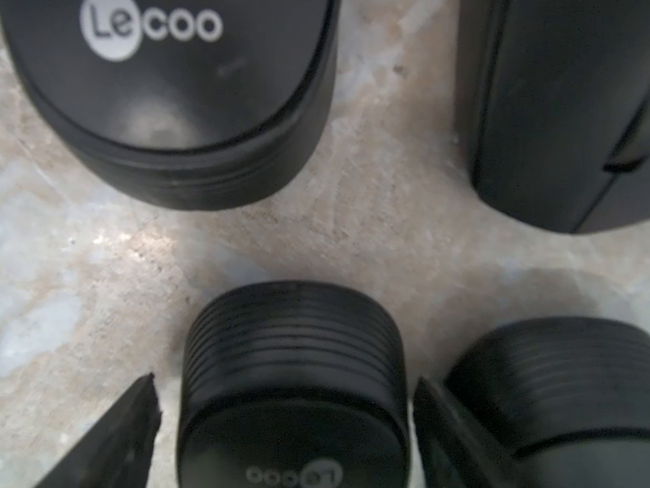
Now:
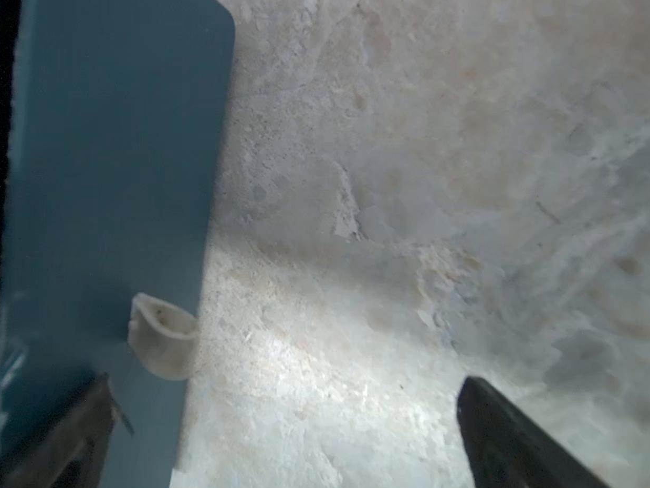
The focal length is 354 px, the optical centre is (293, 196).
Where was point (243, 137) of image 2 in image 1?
out of view
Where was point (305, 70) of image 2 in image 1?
out of view
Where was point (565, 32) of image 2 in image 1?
out of view
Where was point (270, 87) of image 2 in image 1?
out of view
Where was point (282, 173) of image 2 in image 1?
out of view
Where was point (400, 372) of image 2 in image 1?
out of view
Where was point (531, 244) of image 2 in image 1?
out of view
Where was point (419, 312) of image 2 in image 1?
out of view
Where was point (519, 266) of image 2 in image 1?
out of view
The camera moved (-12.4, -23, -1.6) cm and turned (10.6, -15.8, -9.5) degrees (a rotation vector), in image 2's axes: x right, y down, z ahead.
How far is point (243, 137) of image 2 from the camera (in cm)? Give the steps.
Match in image 1: out of view, so can't triangulate
Depth ≈ 13.2 cm
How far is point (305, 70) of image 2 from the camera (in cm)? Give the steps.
Match in image 1: out of view, so can't triangulate
Depth ≈ 12.4 cm
